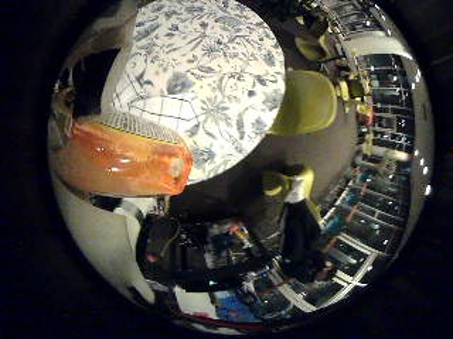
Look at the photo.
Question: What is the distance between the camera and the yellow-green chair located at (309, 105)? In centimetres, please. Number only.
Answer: 59.9

